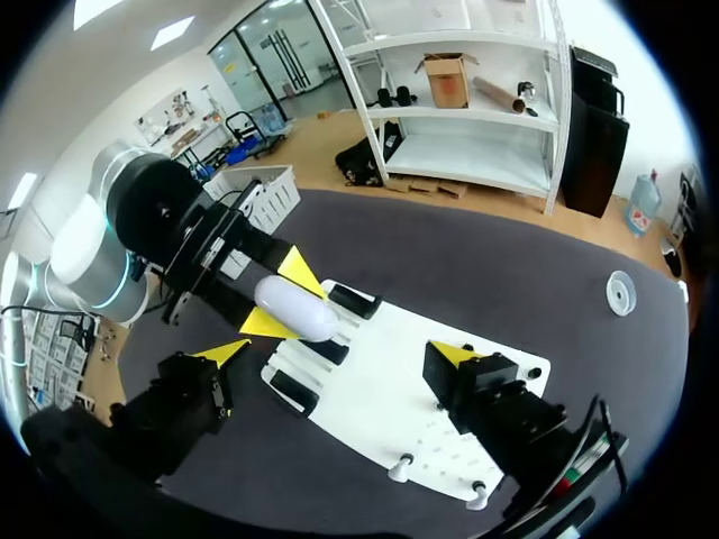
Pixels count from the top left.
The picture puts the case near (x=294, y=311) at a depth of 13 cm.
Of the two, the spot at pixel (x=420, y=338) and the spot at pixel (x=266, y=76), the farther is the spot at pixel (x=266, y=76).
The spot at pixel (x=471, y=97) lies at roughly 95 cm from the camera.
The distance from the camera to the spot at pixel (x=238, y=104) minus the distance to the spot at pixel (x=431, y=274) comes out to 311 cm.
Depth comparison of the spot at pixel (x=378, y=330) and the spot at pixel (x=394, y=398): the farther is the spot at pixel (x=378, y=330).
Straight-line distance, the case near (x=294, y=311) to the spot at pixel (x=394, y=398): 15 cm.
